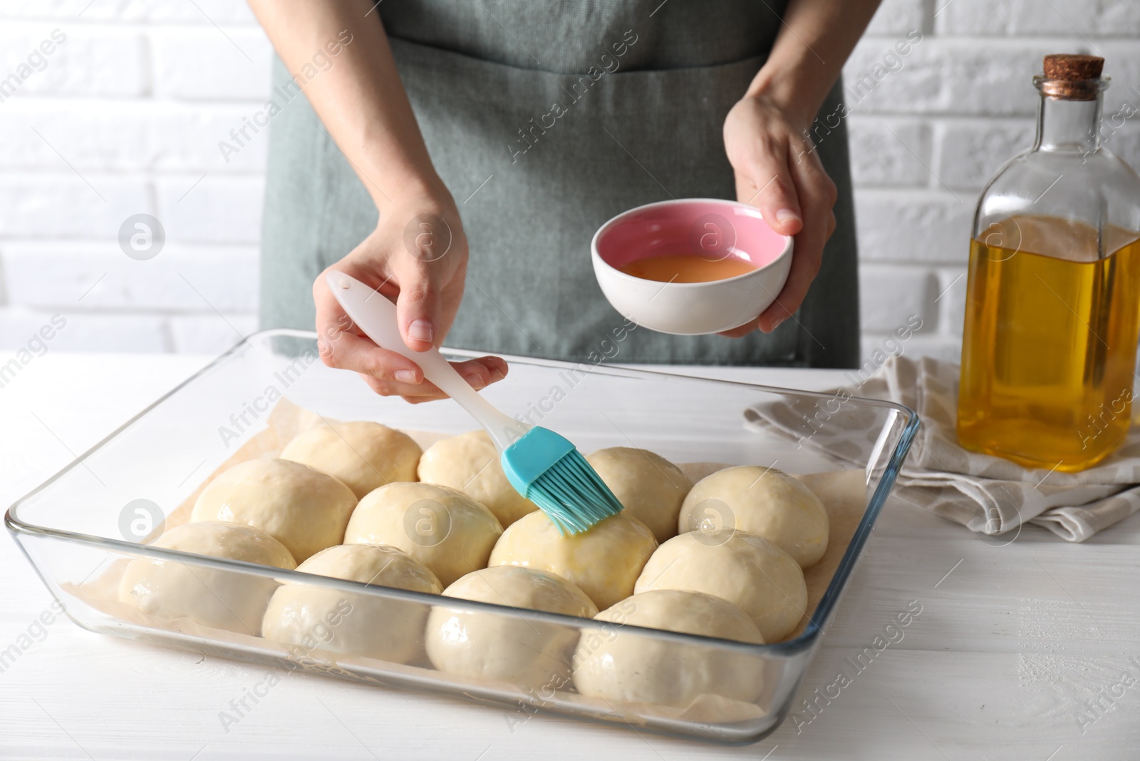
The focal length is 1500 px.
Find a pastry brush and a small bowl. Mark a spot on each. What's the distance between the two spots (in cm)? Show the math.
Pastry brush: at (512, 437), depth ~ 78.0 cm
Small bowl: at (692, 239), depth ~ 84.0 cm
Difference across the image ~ 14.7 cm
Depth difference = 84.0 - 78.0 = 6.0 cm
Straight-line distance = sqrt(difference across the image**2 + depth difference**2) = sqrt(14.7**2 + 6.0**2) = 15.9 cm
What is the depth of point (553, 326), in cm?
106.0
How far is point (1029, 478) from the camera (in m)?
0.82
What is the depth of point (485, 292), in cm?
106.0
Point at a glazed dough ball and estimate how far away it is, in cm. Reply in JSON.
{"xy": [670, 660], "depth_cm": 64.8}
